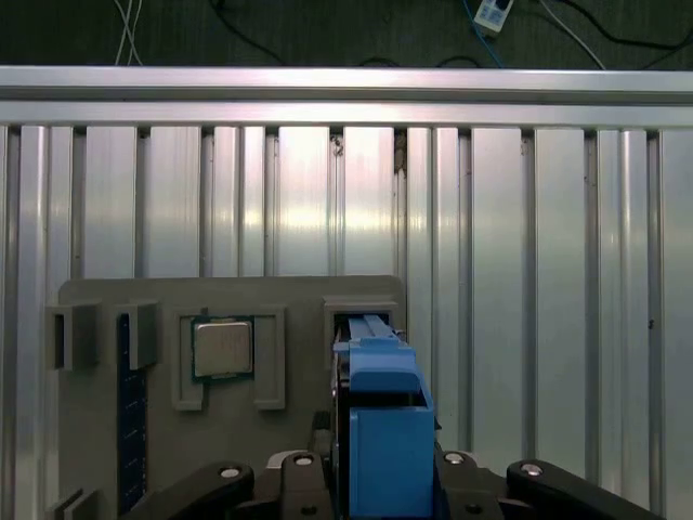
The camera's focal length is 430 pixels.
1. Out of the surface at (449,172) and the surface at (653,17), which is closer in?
surface at (449,172)
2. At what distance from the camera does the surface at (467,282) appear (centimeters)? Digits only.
26.9
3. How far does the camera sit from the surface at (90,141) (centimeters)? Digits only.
26.5
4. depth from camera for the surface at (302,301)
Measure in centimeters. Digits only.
25.4
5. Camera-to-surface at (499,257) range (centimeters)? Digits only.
26.8
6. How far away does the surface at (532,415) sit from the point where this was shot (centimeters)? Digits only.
26.6
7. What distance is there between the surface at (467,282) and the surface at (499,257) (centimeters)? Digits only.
2.5
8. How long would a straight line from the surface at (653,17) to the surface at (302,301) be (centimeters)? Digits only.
141.1
